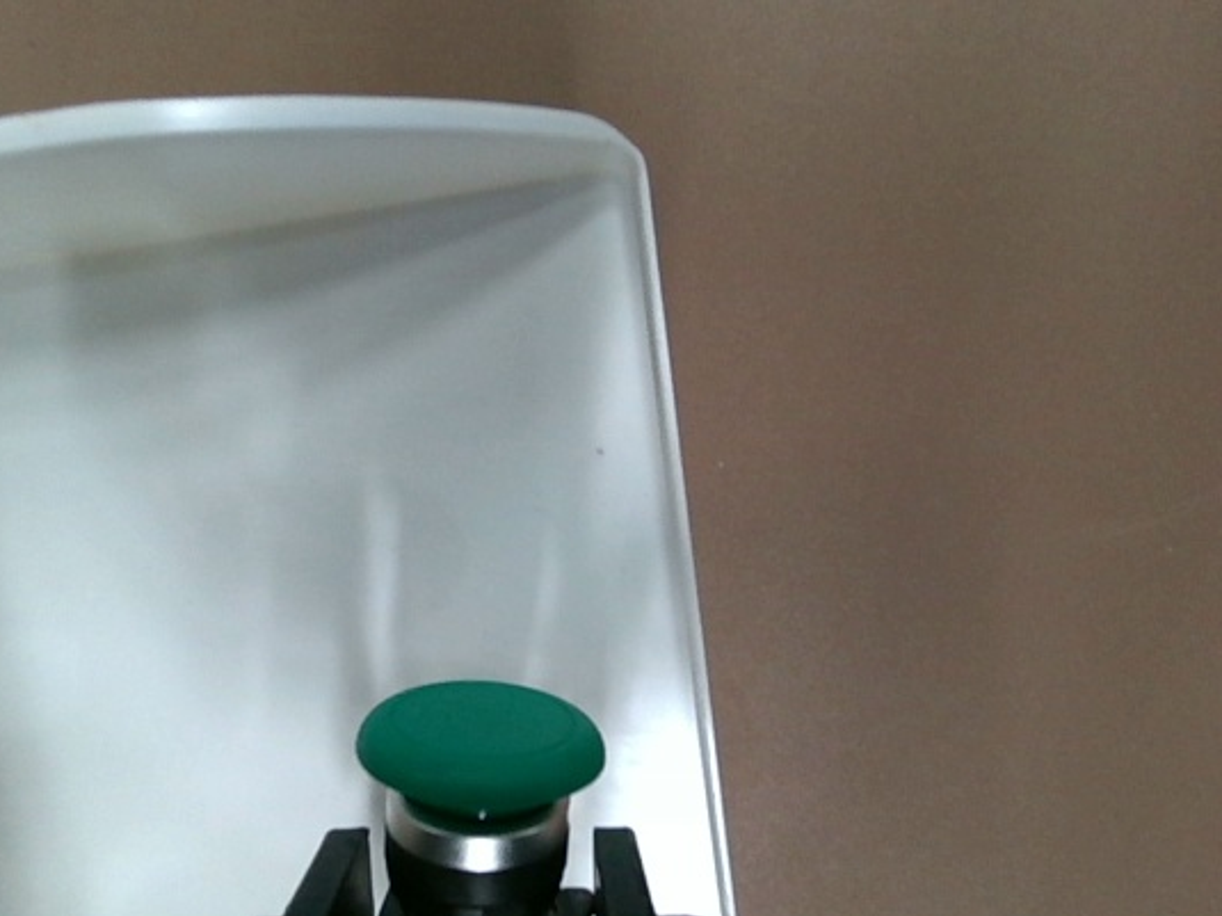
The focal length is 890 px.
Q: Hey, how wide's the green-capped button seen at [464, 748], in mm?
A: My estimate is 36 mm.
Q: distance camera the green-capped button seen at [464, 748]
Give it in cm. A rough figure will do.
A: Roughly 13 cm.
